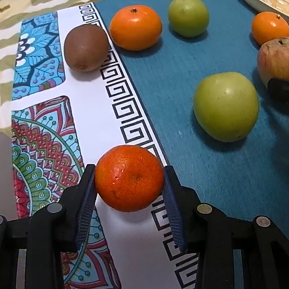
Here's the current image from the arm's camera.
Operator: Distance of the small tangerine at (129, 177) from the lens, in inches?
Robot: ~4 inches.
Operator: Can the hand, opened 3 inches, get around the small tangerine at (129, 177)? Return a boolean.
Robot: True
